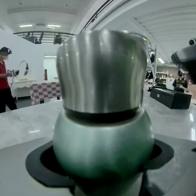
With the spot at (x=47, y=92) as zero, what's the depth of the spot at (x=88, y=29) (m)? Return JSON. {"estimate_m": 1.03}
how far away is the spot at (x=59, y=36) from the camera in this shot
I need it in m. Return JSON. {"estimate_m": 4.25}
Say the depth of the spot at (x=164, y=94). I need it in m. Return JSON. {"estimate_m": 0.35}
